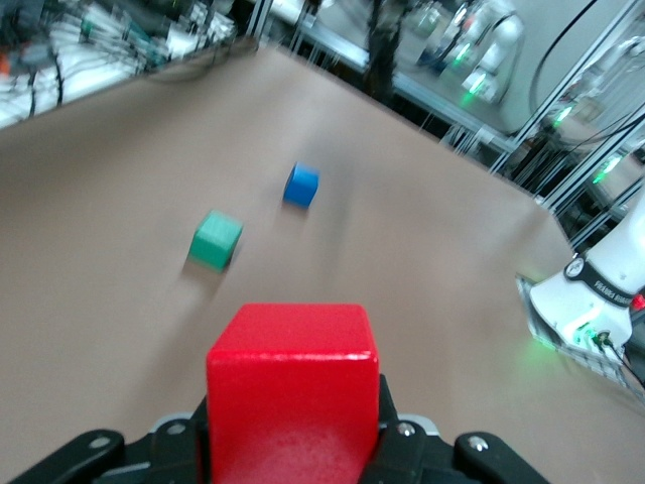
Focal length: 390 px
1. If I drew a straight line from the spot at (462, 254) to the green cube @ (218, 238), how long would it be? Tell me briefly.
58.1 cm or so.
2. How much farther into the scene does the blue cube @ (300, 185) lie than the green cube @ (218, 238)? Tell me briefly.
18.8 cm.
3. From the camera, how far is the spot at (462, 254)? Tell me briefly.
Its depth is about 87.4 cm.
4. Let me know how far beyond the spot at (321, 138) the spot at (415, 135) sits along the viewing direction. Tell me briefly.
It's 35.2 cm farther away.
5. Please compute the straight-line distance between the blue cube @ (300, 185) and the spot at (321, 138). Tell me briefly.
Estimated: 33.8 cm.
6. Depth reading at the spot at (504, 200)? Tell me briefly.
Around 127.3 cm.
7. Does the camera see the spot at (414, 141) from a shorter distance than the spot at (275, 261)? Write 1 for yes and 0 for no.
0
8. Find the distance between the spot at (504, 200) and the spot at (275, 261). Tell me briefly.
That's roughly 96.3 cm.
